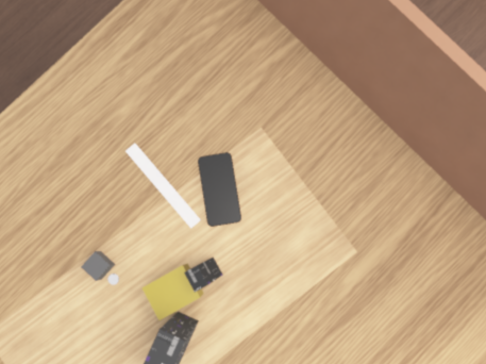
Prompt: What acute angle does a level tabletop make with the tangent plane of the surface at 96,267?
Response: 0°

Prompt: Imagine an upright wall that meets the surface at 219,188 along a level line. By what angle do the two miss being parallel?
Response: 90°

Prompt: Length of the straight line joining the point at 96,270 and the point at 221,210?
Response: 10.7 in

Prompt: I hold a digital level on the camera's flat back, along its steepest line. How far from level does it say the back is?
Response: 7°

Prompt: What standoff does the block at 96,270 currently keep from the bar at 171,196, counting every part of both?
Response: 6.4 in

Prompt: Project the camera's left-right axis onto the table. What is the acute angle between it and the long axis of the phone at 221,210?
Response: 81°

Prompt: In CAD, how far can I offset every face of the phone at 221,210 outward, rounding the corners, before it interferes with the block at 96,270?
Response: 8.0 in

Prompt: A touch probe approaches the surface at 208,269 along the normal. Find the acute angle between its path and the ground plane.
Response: 17°

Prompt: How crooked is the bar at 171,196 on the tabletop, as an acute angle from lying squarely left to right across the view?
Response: 49°

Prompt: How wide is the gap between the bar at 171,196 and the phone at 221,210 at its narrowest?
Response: 0.5 in

